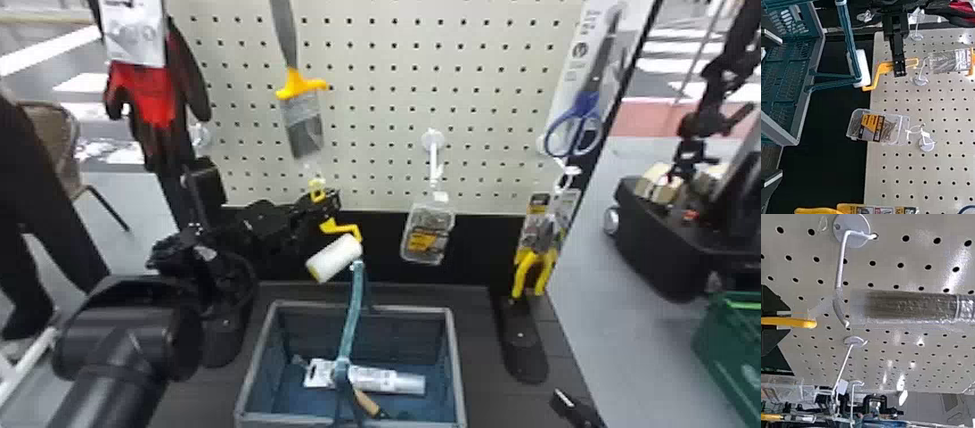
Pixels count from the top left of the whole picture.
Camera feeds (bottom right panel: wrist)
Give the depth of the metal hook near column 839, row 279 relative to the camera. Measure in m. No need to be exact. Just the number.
0.13
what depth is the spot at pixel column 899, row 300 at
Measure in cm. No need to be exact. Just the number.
12
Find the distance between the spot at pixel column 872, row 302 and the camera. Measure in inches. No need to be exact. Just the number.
5
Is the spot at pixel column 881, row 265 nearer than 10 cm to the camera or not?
No.
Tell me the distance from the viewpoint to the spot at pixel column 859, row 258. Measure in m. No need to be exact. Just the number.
0.20
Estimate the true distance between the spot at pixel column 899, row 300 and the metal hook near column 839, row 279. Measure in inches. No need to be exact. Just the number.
2
